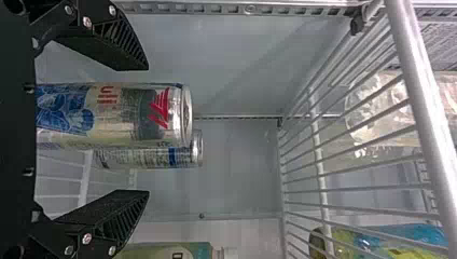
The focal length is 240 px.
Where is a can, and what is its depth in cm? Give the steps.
Pixel: (96, 116)
Edges: (113, 83), (113, 148)
Size in the image = 148 - 83 = 65 px
Real size ~ 4.8 cm
Distance from the camera = focal length * real size / size in the image = 240 * 4.8 / 65 = 17.7 cm
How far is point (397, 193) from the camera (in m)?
0.471
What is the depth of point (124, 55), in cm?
15.1
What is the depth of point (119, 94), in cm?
16.6
